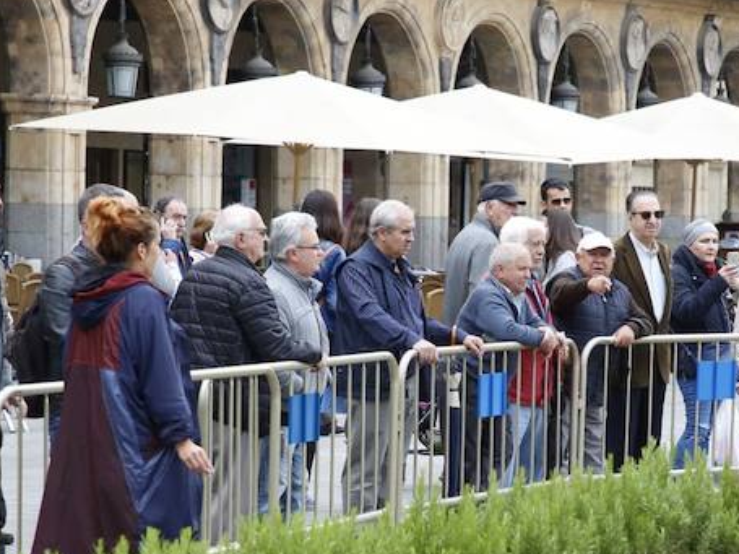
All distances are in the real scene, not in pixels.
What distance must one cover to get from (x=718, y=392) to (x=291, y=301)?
6.92ft

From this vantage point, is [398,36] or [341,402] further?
[398,36]

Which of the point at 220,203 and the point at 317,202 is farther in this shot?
the point at 220,203

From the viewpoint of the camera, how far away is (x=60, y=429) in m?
7.93

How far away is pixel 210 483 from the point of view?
8.74m

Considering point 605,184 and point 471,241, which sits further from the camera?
point 605,184

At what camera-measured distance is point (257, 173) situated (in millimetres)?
35296

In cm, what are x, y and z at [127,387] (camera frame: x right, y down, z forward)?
(-74, 34, 794)

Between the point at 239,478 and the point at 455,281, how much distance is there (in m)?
3.91

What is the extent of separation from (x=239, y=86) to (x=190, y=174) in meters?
11.3

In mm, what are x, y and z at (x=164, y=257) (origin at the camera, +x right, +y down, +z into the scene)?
(-978, -93, 12453)

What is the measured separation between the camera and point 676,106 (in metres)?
24.8

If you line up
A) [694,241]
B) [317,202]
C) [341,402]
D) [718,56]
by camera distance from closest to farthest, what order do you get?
[341,402]
[694,241]
[317,202]
[718,56]

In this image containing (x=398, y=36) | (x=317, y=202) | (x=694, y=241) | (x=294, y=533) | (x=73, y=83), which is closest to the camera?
(x=294, y=533)

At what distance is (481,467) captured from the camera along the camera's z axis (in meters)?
11.0

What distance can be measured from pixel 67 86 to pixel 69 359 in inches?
784

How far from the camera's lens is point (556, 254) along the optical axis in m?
13.5

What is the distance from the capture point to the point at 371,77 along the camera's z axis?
1220 inches

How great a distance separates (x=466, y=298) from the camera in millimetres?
12525

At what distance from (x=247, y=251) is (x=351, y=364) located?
643 mm

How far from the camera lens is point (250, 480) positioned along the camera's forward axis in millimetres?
9084

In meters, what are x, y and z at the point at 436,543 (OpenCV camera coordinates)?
(0.20, 0.80, 7.77)

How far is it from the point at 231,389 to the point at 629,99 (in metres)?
29.4
